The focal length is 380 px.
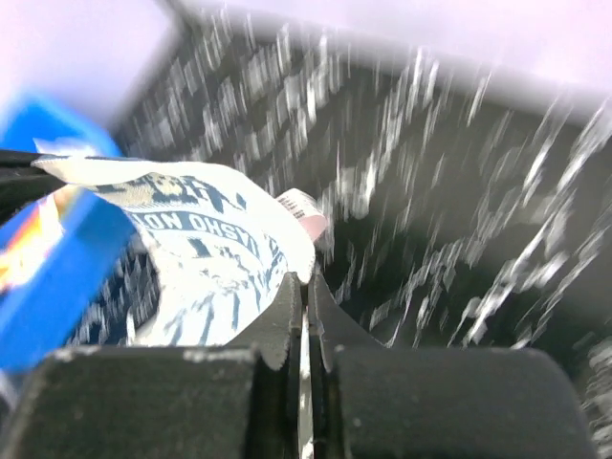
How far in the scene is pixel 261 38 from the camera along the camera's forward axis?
0.66 metres

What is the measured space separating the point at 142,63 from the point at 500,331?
0.79m

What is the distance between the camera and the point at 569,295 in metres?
0.37

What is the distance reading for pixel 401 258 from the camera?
44.5 centimetres

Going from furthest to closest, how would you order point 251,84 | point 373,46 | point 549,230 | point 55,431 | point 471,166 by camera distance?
point 251,84 > point 373,46 > point 471,166 > point 549,230 > point 55,431

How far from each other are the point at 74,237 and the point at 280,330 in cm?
50.9

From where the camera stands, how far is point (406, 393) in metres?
0.03

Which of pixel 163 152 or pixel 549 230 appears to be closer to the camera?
pixel 549 230

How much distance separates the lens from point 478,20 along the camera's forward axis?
0.39m

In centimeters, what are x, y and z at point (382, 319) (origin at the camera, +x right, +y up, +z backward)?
(8.3, -9.9, -43.0)

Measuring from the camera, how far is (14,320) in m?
0.48

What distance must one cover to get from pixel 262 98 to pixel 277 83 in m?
0.04

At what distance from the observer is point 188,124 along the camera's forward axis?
0.66m

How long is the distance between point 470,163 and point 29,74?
71.1 cm

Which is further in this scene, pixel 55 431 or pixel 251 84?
pixel 251 84

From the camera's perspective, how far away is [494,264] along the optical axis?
0.41m

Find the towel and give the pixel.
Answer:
[202, 249]

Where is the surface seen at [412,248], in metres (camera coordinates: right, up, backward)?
(0.122, -0.017, -0.444)
